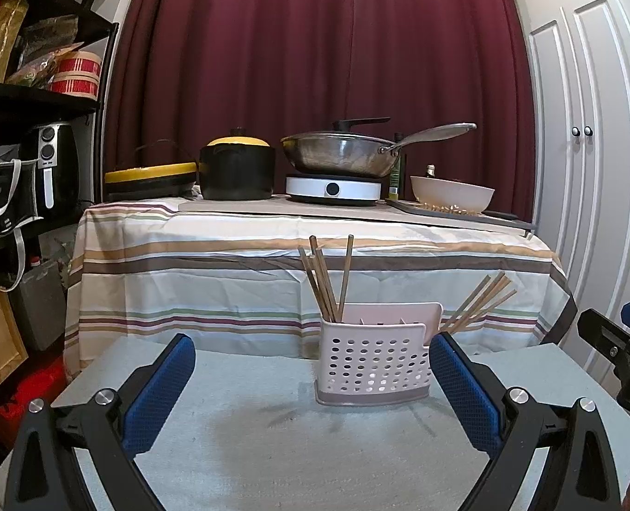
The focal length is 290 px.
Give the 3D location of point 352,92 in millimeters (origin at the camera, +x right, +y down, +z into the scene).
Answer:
(138, -602, 921)

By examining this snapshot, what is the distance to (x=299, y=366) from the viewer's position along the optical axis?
46.7 cm

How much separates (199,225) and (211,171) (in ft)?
0.624

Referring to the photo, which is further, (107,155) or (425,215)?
(107,155)

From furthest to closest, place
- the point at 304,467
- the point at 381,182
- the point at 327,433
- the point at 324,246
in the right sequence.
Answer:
the point at 381,182, the point at 324,246, the point at 327,433, the point at 304,467

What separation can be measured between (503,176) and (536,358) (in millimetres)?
706

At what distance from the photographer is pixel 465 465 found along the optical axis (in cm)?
25.2

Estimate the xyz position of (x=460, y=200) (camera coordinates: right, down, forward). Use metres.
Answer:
(0.341, -0.130, 0.598)

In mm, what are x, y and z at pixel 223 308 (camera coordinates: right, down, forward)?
(-195, 114, 582)

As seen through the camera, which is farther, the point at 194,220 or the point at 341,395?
the point at 194,220

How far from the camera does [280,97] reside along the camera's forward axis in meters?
0.942

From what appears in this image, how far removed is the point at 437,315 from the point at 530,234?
0.464 metres

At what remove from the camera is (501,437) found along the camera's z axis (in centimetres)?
5.5

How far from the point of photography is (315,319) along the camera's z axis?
0.580m

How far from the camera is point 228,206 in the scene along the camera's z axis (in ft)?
2.065

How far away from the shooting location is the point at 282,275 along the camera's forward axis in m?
0.557

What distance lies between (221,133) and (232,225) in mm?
599

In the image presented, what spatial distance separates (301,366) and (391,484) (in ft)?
0.866

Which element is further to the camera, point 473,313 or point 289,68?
point 289,68

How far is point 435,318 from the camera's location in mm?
410

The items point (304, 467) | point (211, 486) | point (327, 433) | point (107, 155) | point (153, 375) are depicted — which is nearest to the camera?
point (153, 375)

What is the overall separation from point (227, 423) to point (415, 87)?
1.168m

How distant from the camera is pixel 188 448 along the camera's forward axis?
27.3 centimetres
